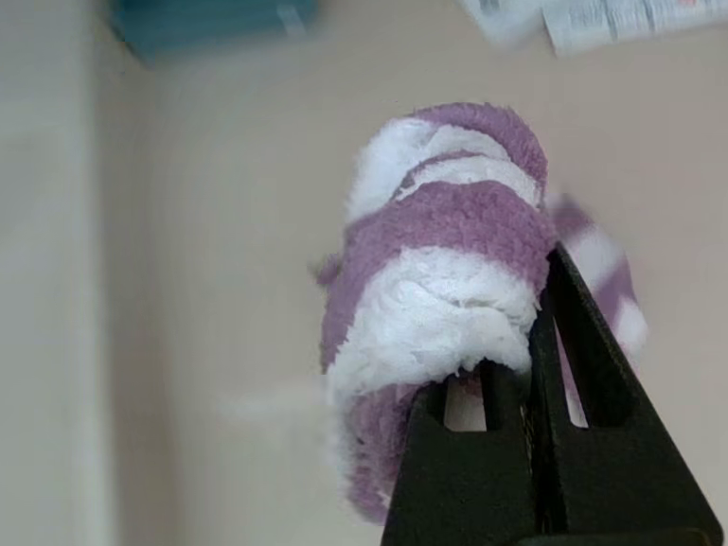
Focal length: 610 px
Work out how far the counter near (230,299) is from the camera's viewpoint. I need it in m.
Answer:
0.369 m
Estimate depth: the point at (177,125). I need it in m.
Answer:
0.401 m
i need the depth for the point at (221,368)
I need it in m.
Answer:
0.360 m
